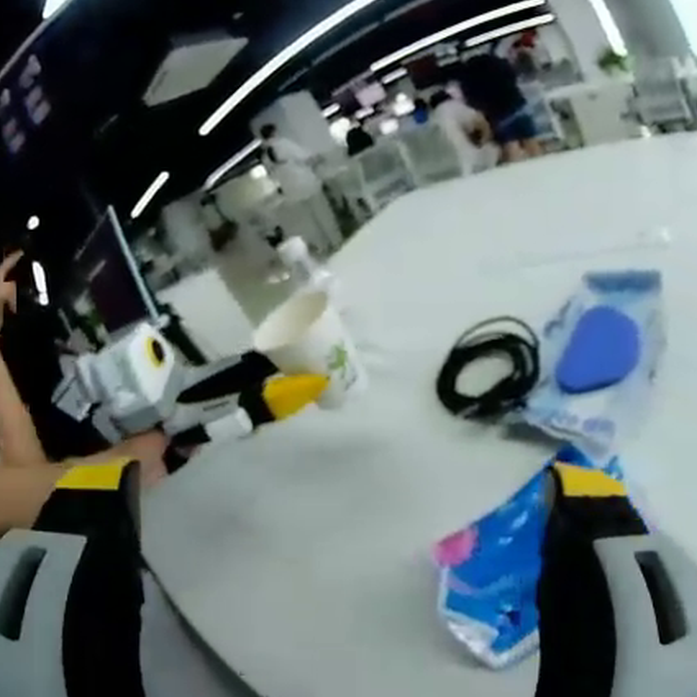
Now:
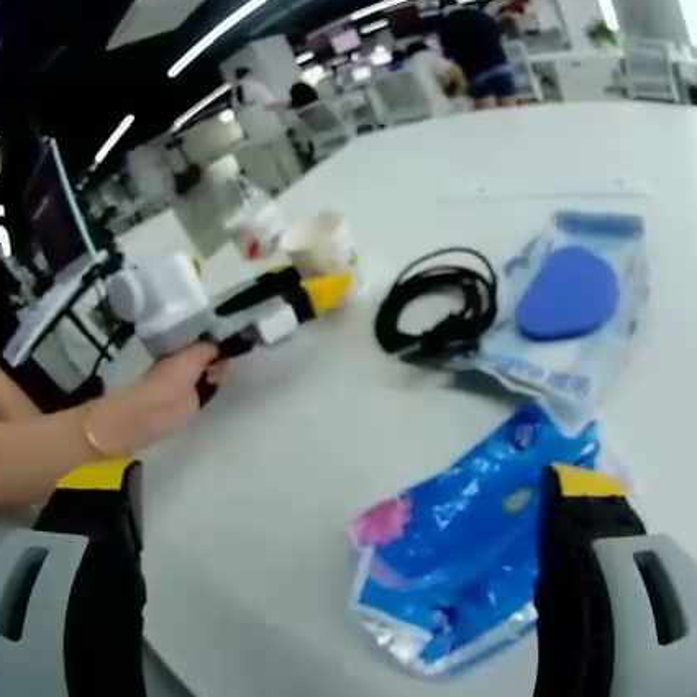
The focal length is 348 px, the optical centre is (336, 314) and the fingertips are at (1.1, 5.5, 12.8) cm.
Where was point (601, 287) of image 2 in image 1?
[625, 341]
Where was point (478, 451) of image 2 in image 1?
[529, 487]
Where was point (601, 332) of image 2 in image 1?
[627, 380]
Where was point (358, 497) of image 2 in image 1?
[433, 531]
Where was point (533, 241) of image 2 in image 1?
[567, 304]
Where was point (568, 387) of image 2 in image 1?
[598, 430]
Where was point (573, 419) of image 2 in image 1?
[601, 455]
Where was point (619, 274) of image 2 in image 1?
[641, 327]
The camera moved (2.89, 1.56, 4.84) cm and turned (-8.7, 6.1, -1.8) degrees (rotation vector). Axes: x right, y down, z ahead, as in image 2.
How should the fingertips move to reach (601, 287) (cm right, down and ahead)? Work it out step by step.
In image 1: (625, 341)
Lens distortion: too large to triangulate
Estimated depth ~ 20.5 cm
Right of the camera ~ 19.8 cm
Down from the camera ~ -2.0 cm
From the fingertips = (right, down, depth) - fingertips = (19.8, -2.0, 20.5) - (1.1, 5.5, 12.8) = (18.7, -7.5, 7.7) cm
Between the fingers? no
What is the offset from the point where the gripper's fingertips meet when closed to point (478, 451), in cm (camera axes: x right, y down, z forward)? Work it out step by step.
In image 1: (529, 487)
Lens distortion: too large to triangulate
Estimated depth ~ 17.5 cm
Right of the camera ~ 8.0 cm
Down from the camera ~ 7.8 cm
From the fingertips = (right, down, depth) - fingertips = (8.0, 7.8, 17.5) - (1.1, 5.5, 12.8) = (6.9, 2.3, 4.7) cm
Between the fingers? no
